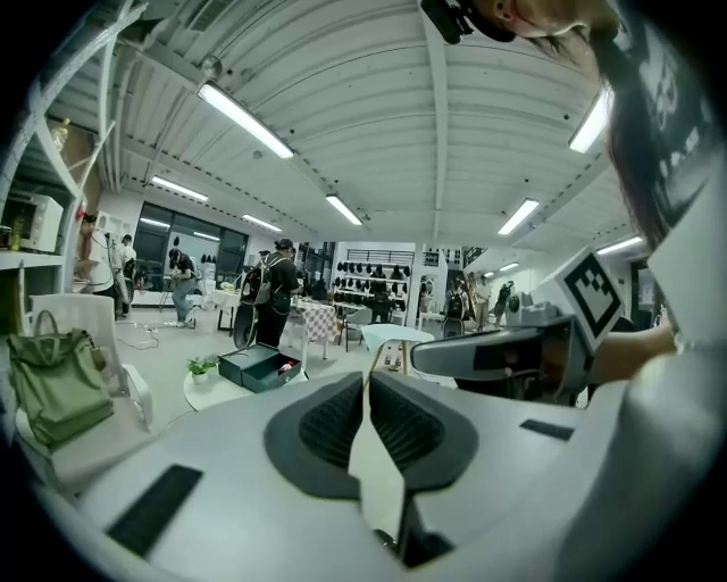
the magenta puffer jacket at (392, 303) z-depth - No magenta puffer jacket visible
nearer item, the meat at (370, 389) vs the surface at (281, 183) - No meat in view
